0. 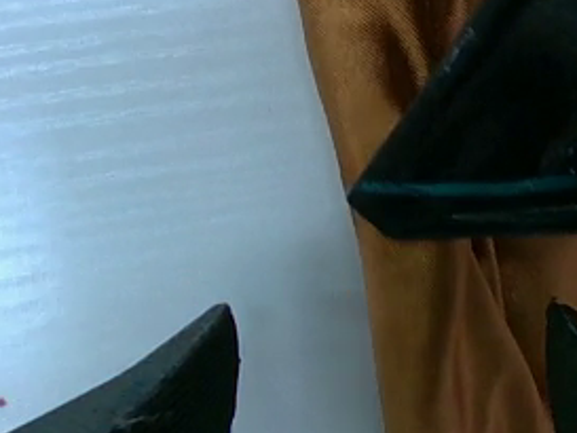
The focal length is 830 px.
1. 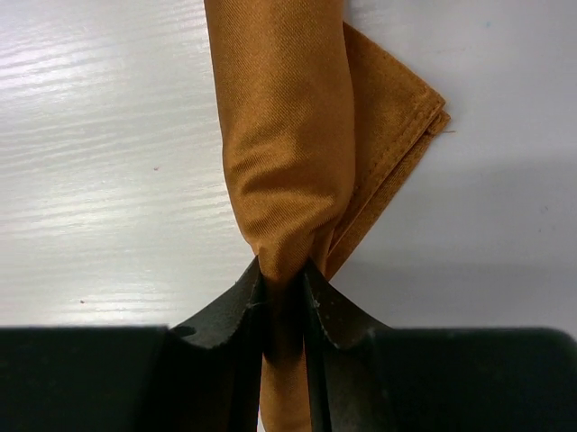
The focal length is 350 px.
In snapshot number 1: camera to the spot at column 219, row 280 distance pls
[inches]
The estimated depth of the spot at column 219, row 280 from the camera is 7 inches.

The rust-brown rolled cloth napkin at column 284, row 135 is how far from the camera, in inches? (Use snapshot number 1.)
Relative to the camera, the rust-brown rolled cloth napkin at column 284, row 135 sits at a depth of 4 inches.

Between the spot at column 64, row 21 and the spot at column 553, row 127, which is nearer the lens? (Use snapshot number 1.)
Of the spot at column 553, row 127 and the spot at column 64, row 21, the shallower in depth is the spot at column 553, row 127.

